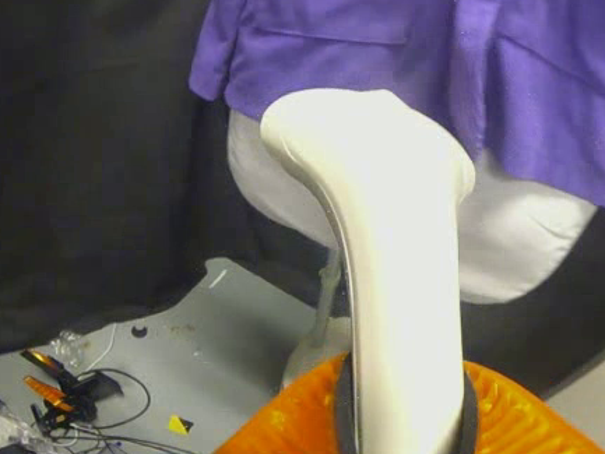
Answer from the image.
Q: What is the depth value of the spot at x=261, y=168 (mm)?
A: About 407 millimeters from the camera.
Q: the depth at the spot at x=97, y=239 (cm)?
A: Roughly 96.0 centimeters from the viewpoint.
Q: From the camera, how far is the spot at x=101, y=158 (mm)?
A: The spot at x=101, y=158 sits about 830 millimeters away.
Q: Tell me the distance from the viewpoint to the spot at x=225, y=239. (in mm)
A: The depth is 1153 millimeters.
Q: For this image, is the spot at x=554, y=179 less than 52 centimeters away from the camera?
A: Yes
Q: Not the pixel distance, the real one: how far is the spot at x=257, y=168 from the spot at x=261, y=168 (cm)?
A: Straight line: 0.5 centimeters.
